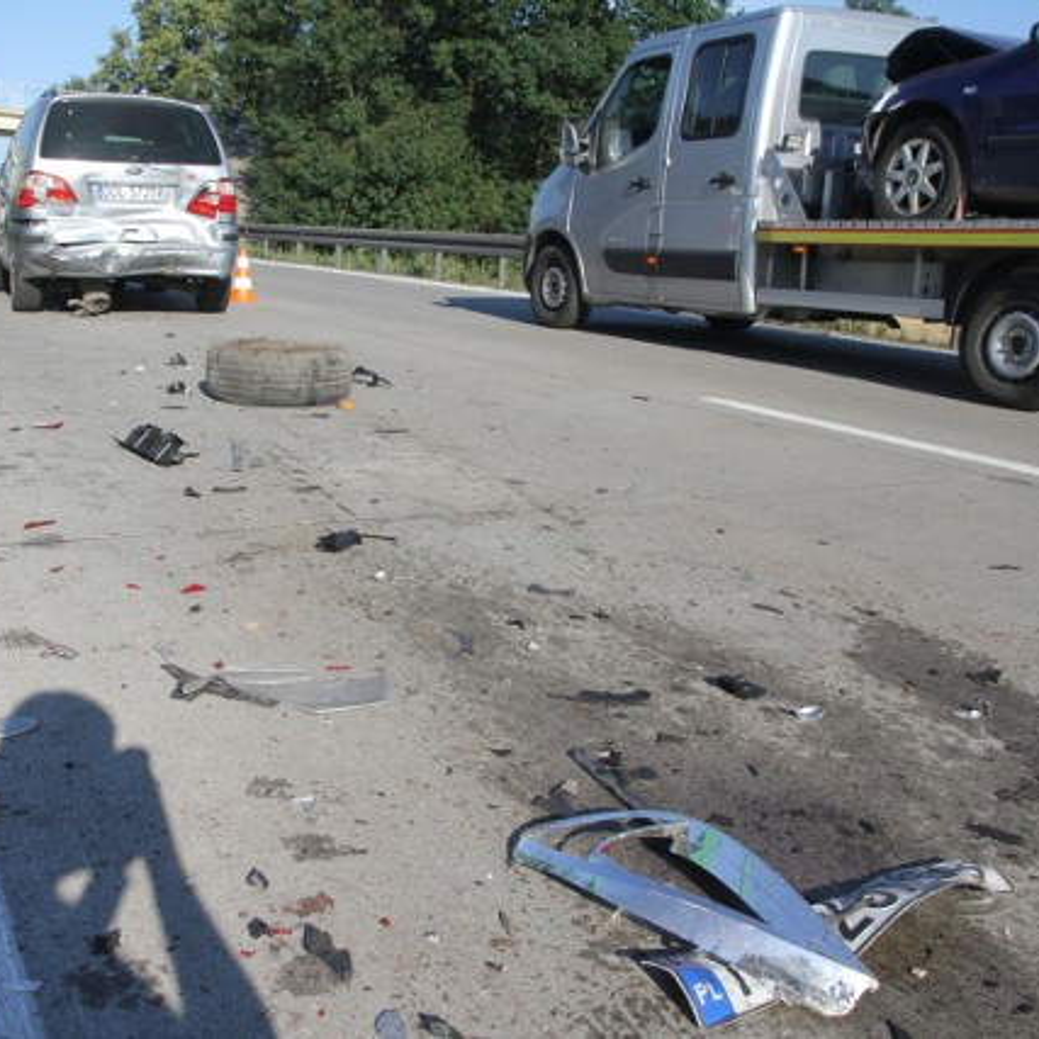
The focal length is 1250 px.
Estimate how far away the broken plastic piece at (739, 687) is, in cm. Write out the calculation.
Edges: (704, 679), (766, 692)
Actual size ≈ 17.2 cm
Size in the image = √((766 − 704)² + (692 − 679)²) = 63 px
Distance from the camera = focal length × actual size / size in the image = 1250 × 17.2 / 63 = 341.3 cm
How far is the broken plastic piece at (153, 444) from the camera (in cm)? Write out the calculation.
Edges: (127, 432), (187, 457)
Actual size ≈ 30.6 cm
Size in the image = √((187 − 127)² + (457 − 432)²) = 65 px
Distance from the camera = focal length × actual size / size in the image = 1250 × 30.6 / 65 = 588.5 cm
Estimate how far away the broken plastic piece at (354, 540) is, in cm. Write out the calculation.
Edges: (315, 548), (394, 536)
Actual size ≈ 29.7 cm
Size in the image = √((394 − 315)² + (548 − 536)²) = 80 px
Distance from the camera = focal length × actual size / size in the image = 1250 × 29.7 / 80 = 464.1 cm
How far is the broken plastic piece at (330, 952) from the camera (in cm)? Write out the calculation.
Edges: (301, 929), (352, 975)
Actual size ≈ 11.9 cm
Size in the image = √((352 − 301)² + (975 − 929)²) = 69 px
Distance from the camera = focal length × actual size / size in the image = 1250 × 11.9 / 69 = 215.6 cm
